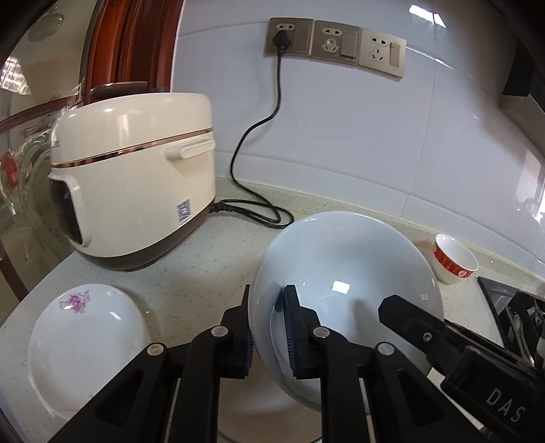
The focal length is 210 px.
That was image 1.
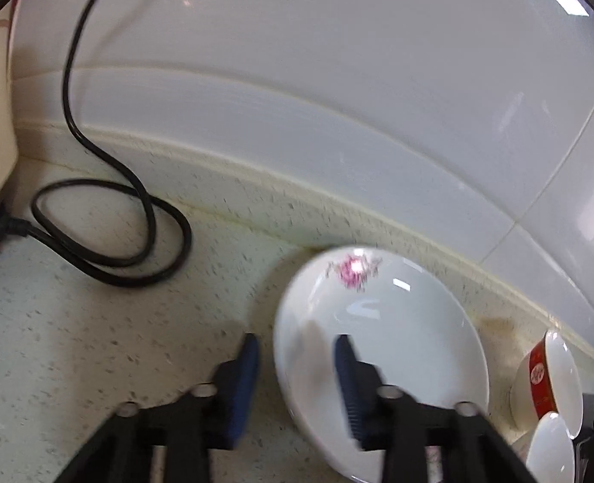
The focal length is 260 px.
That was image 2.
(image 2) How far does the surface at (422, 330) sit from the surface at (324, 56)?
18.6 cm
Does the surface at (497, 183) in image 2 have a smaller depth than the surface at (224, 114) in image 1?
Yes
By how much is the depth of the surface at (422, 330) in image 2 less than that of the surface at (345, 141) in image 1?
19.0 cm
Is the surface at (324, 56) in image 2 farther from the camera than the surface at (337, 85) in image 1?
No
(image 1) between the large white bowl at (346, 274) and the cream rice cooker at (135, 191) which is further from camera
The cream rice cooker
